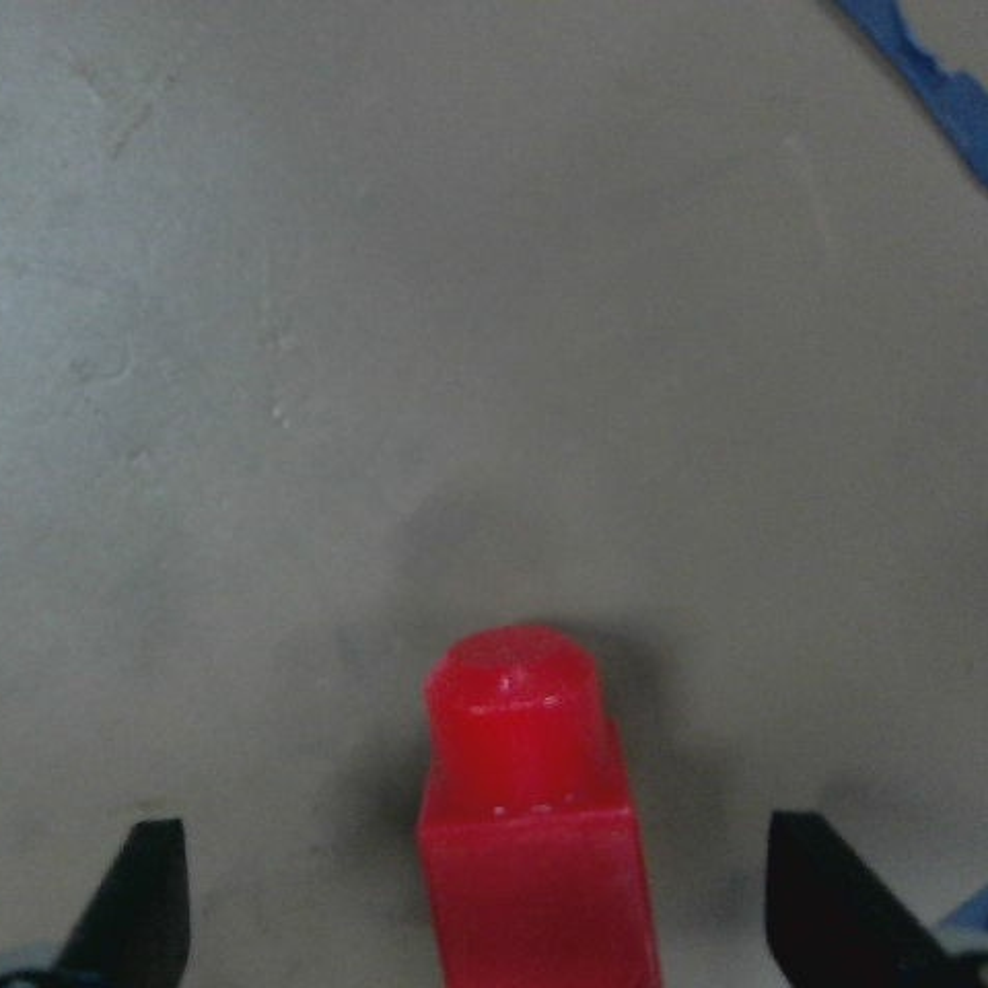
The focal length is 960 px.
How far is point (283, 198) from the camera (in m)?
0.151
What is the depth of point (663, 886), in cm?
16.4
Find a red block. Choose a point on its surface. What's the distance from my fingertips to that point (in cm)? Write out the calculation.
Where the fingertips would meet: pixel (472, 841), depth ≈ 16.0 cm
Red block: pixel (532, 855), depth ≈ 13.3 cm
Forward = object depth - fingertip depth = 13.3 - 16.0 = -2.7 cm
Right of the fingertips ≈ 0.6 cm
Down from the fingertips ≈ -0.8 cm
Distance = √(forward² + right² + down²) = √((-2.7)² + 0.6² + (-0.8)²) = 2.9 cm
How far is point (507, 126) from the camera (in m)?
0.145
